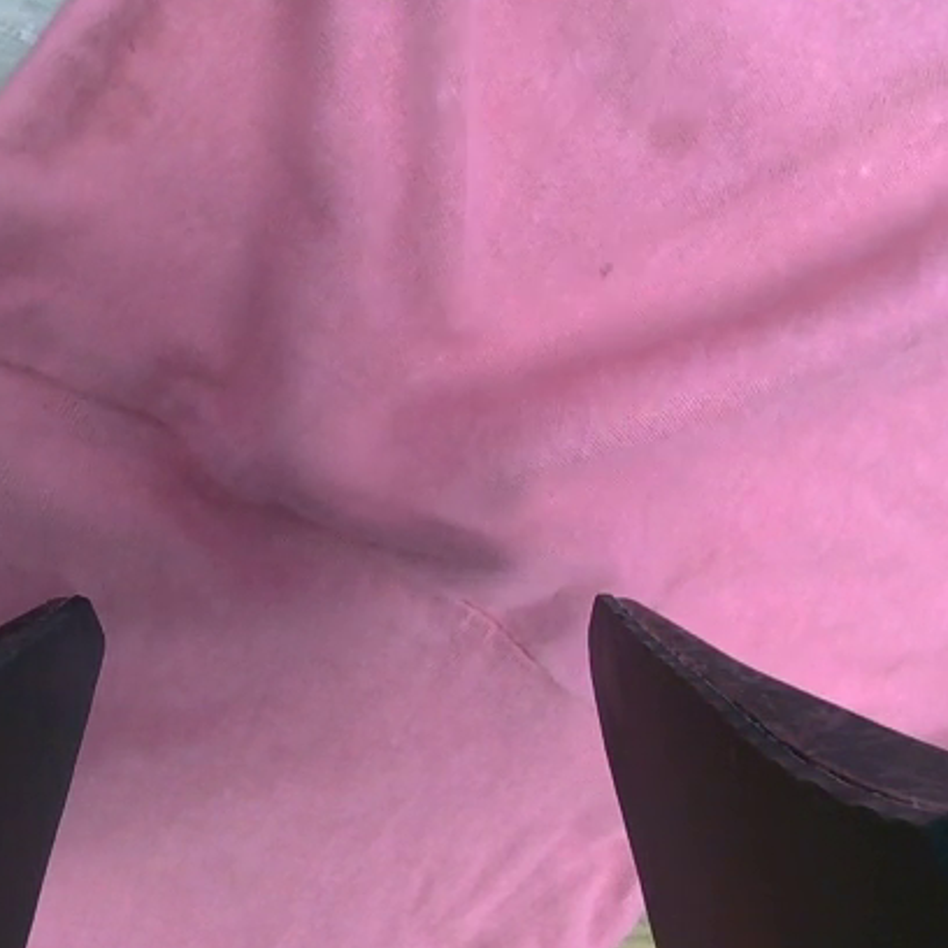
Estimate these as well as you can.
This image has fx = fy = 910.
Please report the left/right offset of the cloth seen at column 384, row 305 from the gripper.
0.3 inches to the right, more or less.
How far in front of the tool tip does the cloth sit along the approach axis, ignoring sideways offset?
Roughly 1.7 inches ahead of the tips.
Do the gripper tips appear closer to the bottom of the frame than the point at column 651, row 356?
Yes.
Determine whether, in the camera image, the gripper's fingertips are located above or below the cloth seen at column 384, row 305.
The gripper's fingertips appear below the cloth seen at column 384, row 305 in the camera image.
